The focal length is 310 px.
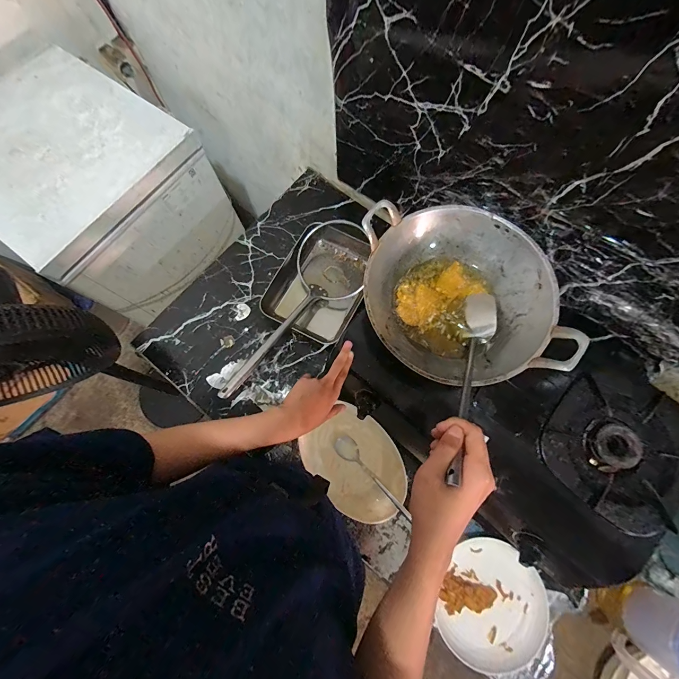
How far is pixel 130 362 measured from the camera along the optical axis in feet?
4.836

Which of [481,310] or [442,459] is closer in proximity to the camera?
[442,459]

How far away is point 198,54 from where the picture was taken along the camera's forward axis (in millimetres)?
771

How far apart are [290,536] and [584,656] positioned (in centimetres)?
57.4

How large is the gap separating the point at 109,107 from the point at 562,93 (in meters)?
0.983

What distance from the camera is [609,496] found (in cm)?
48.6

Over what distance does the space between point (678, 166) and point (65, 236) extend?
3.349 feet

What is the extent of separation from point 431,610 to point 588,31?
594 mm

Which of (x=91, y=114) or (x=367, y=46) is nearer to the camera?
(x=367, y=46)

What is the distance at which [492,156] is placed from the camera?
46.1 cm

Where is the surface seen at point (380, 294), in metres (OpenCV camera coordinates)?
(0.068, -0.075, 0.519)

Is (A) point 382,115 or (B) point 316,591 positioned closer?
(B) point 316,591

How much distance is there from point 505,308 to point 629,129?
265mm

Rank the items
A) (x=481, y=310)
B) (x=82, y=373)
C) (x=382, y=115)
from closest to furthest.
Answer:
(x=382, y=115), (x=481, y=310), (x=82, y=373)

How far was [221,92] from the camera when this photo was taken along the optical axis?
0.831 m

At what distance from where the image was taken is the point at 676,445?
498 mm

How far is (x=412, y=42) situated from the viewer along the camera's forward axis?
0.420 metres

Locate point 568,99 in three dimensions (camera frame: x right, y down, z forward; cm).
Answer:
(25.8, -26.9, 35.0)

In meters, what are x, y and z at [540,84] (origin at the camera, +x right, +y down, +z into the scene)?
(0.231, -0.294, 0.360)

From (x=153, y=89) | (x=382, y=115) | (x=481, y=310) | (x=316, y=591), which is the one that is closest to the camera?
(x=316, y=591)

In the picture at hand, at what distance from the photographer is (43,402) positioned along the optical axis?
1.408m

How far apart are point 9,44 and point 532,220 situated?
4.898 ft

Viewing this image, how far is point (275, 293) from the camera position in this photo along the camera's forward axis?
0.693 meters
